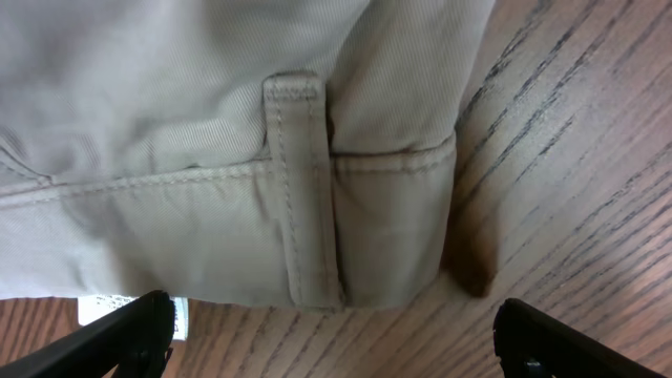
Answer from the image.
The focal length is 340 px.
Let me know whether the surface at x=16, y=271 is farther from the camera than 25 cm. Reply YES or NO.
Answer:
NO
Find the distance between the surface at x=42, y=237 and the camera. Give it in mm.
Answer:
99 mm
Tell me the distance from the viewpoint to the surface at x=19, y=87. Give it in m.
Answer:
0.080 m
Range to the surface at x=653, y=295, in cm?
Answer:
9.8 cm
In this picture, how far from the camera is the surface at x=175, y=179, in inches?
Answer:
3.4 in
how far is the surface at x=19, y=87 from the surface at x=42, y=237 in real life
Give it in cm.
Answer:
4.5 cm
